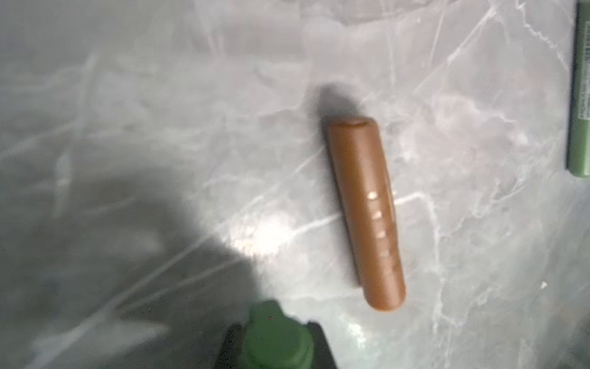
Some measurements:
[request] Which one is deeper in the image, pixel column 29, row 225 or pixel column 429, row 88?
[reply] pixel column 429, row 88
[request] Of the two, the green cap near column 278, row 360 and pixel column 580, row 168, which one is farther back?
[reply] pixel column 580, row 168
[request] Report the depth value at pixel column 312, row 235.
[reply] 111 mm
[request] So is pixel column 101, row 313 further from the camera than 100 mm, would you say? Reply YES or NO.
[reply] NO
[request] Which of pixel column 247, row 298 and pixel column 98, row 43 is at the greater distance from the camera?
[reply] pixel column 247, row 298
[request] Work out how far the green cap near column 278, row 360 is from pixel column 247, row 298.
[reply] 35 mm
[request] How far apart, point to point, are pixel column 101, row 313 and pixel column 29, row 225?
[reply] 23 mm
